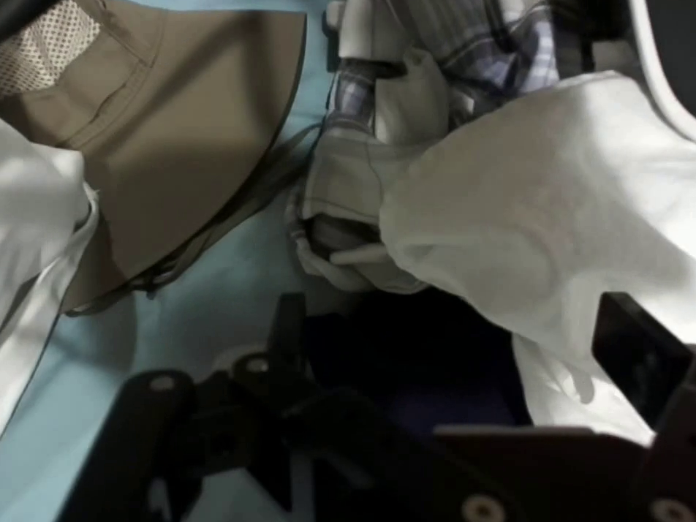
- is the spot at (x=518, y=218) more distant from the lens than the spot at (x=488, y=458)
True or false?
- True
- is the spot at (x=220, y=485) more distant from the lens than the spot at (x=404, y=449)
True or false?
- True
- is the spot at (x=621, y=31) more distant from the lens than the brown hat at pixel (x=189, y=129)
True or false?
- False
